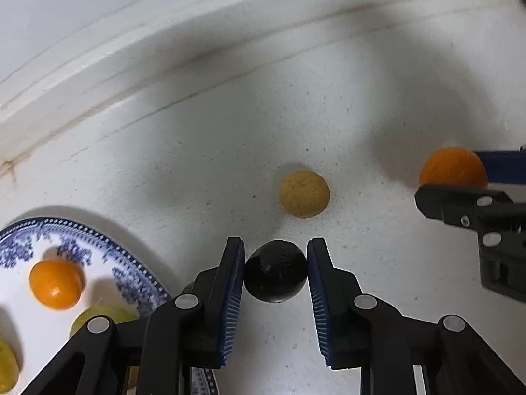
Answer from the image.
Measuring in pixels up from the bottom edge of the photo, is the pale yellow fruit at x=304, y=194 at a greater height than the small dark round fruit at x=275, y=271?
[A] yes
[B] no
[A] yes
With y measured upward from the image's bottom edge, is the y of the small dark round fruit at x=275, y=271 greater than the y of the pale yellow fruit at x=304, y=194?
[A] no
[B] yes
[A] no
